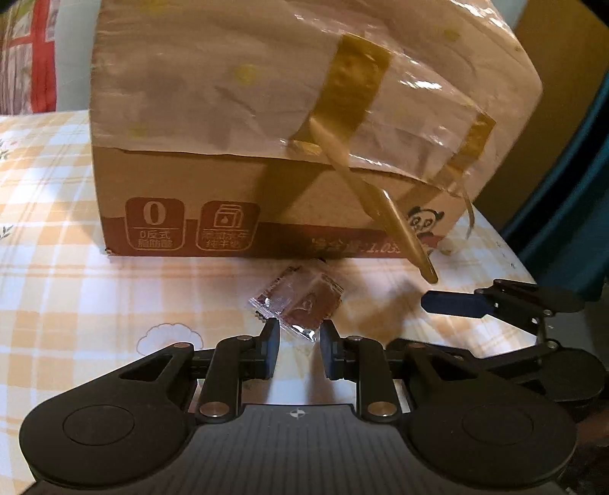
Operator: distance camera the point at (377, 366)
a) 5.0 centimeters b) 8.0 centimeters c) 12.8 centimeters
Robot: b) 8.0 centimeters
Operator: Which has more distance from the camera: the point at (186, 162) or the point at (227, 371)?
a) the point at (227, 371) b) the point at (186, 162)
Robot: b) the point at (186, 162)
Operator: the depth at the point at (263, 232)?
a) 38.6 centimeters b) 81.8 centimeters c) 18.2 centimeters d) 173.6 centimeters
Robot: c) 18.2 centimeters
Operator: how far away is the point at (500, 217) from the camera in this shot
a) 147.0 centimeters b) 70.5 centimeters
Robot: b) 70.5 centimeters
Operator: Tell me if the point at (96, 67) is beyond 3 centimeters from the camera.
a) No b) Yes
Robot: b) Yes
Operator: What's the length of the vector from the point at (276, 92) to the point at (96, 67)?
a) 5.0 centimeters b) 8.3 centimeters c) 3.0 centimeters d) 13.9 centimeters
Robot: b) 8.3 centimeters
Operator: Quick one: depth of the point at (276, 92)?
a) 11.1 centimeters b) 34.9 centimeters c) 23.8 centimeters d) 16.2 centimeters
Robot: a) 11.1 centimeters
